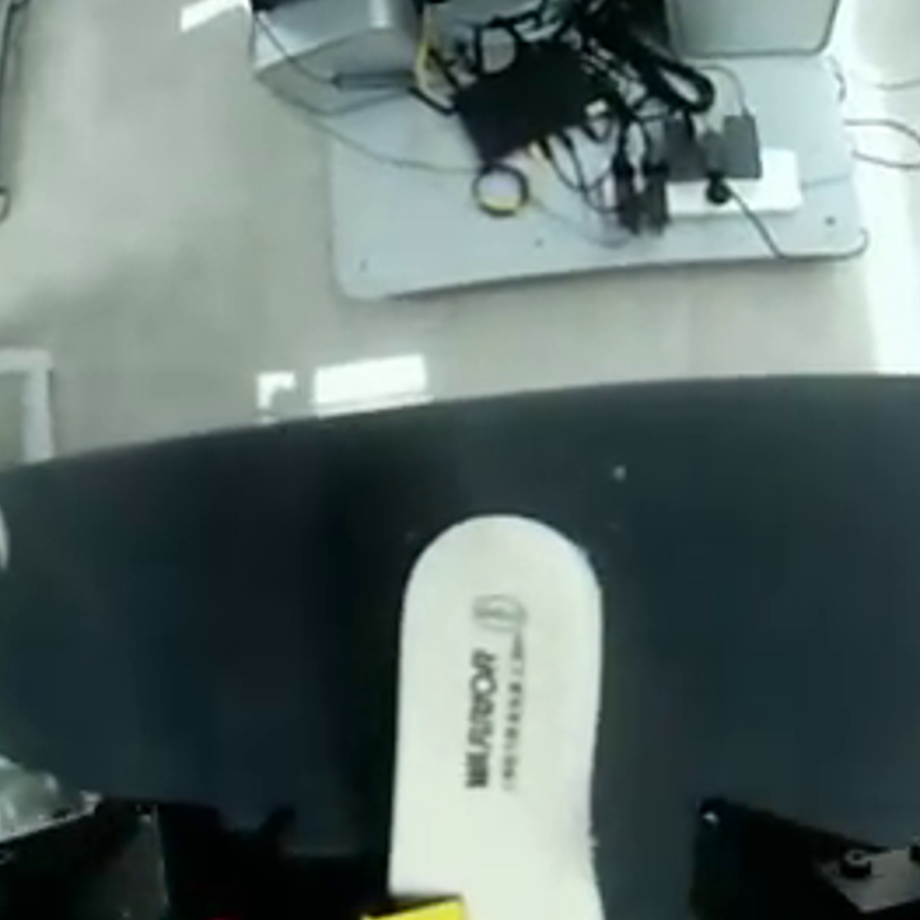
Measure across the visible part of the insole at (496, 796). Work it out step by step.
Actual span ~ 6.8 cm
Edge pixels: (396, 798), (588, 796)
Span in pixels = sqrt((588 - 396)**2 + (798 - 796)**2) = 192 px
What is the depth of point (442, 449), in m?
0.40
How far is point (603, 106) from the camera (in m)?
0.89
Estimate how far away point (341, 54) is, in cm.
82.8
